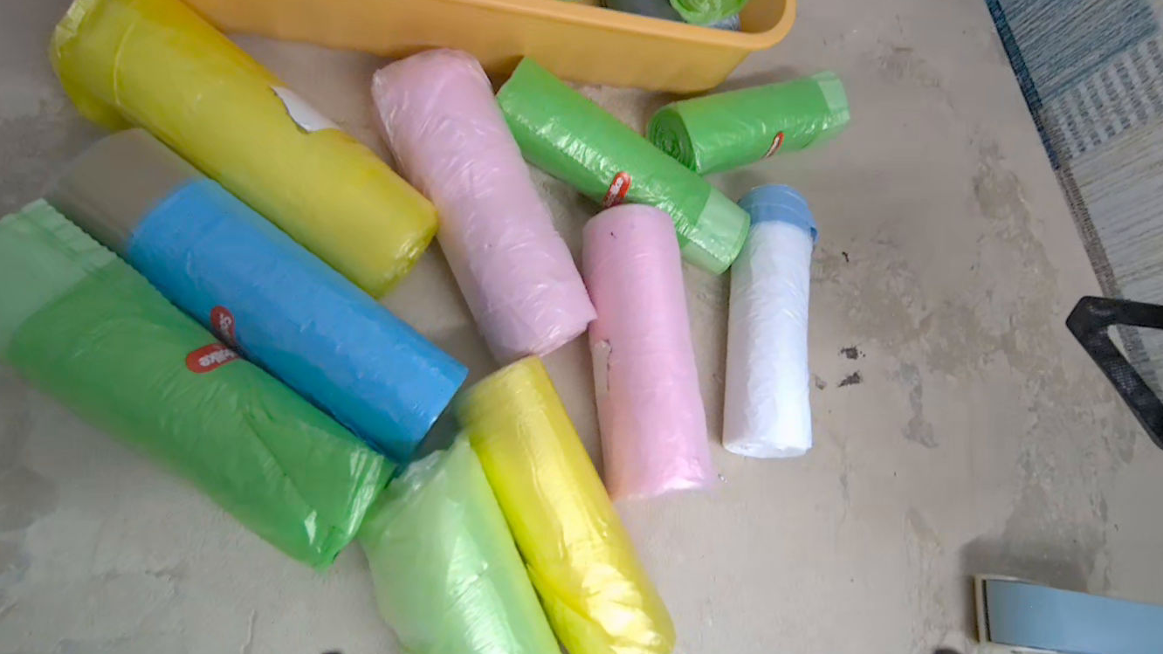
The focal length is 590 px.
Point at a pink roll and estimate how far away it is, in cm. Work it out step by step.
Location: (433, 93)
Opposite edges: (411, 57), (550, 350)
Span in the image = sqrt((550 - 411)^2 + (350 - 57)^2) = 324 px
True span ≈ 13.4 cm
Depth = focal length * true span / span in the image = 590 * 13.4 / 324 = 24.4 cm
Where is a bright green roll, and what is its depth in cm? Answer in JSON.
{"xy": [31, 290], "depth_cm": 18.2}
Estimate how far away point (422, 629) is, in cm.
20.4
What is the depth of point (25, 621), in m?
0.191
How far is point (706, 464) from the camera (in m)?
0.264
